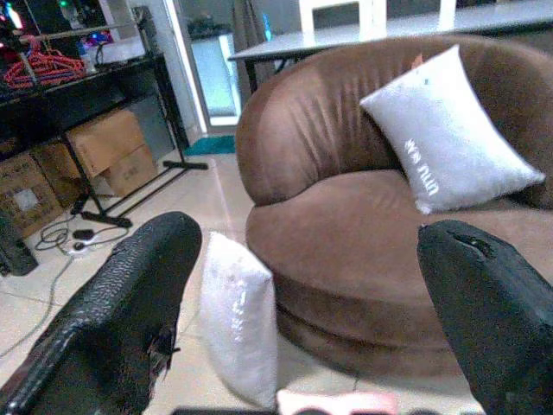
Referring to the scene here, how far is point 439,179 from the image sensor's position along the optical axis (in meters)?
0.80

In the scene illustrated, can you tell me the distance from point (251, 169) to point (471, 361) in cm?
90.6

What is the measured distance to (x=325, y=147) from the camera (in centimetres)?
108.2

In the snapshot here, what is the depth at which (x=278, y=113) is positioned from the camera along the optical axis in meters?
0.99

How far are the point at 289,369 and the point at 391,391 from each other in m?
0.27

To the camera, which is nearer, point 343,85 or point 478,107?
point 478,107

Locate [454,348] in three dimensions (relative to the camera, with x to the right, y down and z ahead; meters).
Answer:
(0.043, 0.035, 0.087)

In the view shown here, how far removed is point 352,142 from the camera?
108.2 cm

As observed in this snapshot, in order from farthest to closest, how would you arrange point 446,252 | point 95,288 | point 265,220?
point 265,220 > point 446,252 > point 95,288

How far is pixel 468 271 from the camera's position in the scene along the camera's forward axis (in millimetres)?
76

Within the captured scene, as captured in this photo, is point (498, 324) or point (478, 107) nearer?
point (498, 324)

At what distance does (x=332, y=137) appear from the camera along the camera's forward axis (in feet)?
3.55

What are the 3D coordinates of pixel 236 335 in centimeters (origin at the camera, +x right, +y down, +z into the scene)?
(-10.0, 29.6, 80.6)

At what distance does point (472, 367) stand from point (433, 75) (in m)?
0.95

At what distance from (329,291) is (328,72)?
67.3 cm

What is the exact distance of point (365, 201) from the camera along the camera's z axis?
0.91 m

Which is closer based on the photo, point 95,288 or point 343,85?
point 95,288

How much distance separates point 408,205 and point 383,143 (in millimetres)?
272

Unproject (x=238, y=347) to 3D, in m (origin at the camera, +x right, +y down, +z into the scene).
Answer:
(-0.095, 0.328, 0.816)

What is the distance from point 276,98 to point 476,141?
526 millimetres

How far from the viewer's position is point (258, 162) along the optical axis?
960mm

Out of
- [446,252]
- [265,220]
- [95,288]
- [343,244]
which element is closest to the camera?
[95,288]

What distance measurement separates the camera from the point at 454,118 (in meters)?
0.82
